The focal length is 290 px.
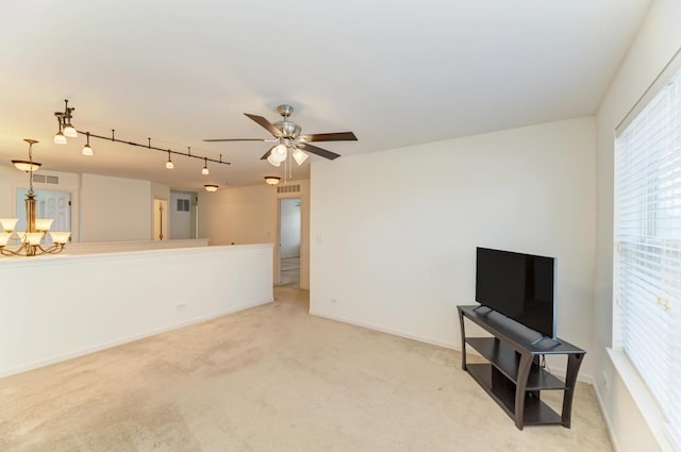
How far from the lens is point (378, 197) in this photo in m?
4.12

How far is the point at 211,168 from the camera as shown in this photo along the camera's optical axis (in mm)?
5457

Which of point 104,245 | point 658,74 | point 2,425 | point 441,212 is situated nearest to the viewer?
point 658,74

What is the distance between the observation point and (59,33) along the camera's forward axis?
1.59 meters

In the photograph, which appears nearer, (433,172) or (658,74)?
(658,74)

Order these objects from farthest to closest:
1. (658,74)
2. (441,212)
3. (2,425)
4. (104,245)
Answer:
(104,245), (441,212), (2,425), (658,74)

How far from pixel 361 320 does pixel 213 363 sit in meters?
2.07

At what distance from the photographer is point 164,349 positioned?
3406 mm

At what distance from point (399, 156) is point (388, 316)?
2.20 meters

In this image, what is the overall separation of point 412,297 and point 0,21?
409 centimetres

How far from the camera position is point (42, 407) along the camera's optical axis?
2.28m

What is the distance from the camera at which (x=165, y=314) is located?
13.3 ft

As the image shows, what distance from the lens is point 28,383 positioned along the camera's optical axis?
2654 mm

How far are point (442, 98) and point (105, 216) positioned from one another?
24.1ft

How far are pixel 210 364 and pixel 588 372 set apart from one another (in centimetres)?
371

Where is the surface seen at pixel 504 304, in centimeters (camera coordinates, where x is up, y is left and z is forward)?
(-72, -150, 264)

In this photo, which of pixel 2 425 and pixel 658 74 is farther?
pixel 2 425

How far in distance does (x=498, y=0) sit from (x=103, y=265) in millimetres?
4454

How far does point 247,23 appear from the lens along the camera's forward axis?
4.95 feet

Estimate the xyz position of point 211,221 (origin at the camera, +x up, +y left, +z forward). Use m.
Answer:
(0.13, 3.85, 8.65)

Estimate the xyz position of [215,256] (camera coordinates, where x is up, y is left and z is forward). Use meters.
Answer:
(-0.50, 2.02, 4.69)

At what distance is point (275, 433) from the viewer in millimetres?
2037

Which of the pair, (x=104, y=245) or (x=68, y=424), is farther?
(x=104, y=245)
